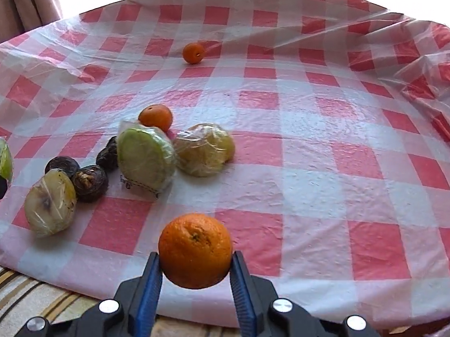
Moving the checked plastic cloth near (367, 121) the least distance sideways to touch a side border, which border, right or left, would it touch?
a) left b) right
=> b)
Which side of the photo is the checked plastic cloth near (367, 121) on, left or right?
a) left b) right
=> b)
